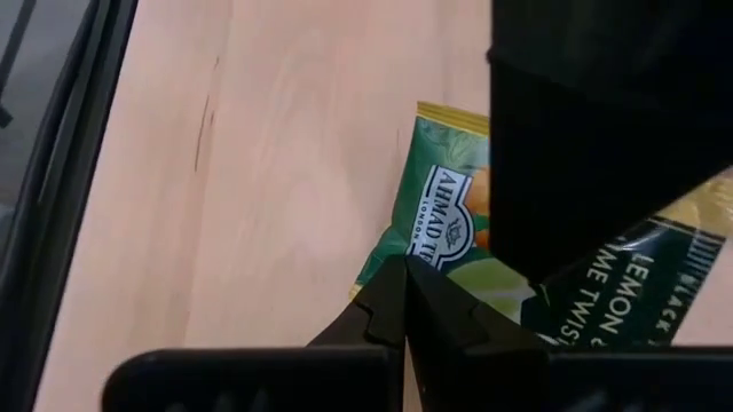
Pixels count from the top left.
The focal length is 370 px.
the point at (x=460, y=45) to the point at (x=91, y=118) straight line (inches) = 7
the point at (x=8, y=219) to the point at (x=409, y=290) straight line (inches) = 7
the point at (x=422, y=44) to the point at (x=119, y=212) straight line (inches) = 6
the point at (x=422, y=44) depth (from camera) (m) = 0.16
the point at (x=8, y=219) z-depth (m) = 0.16
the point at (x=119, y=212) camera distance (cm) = 15
